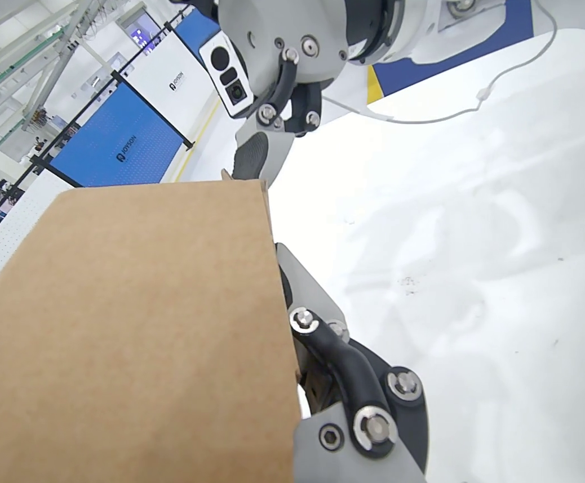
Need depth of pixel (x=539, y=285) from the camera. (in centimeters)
about 25.6cm
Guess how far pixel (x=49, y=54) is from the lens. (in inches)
about 177.8in
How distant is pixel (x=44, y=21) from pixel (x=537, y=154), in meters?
about 7.231m
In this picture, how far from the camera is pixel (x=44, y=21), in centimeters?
about 420.4cm
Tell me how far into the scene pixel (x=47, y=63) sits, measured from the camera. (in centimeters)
about 449.5cm
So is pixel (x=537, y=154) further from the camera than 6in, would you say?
yes
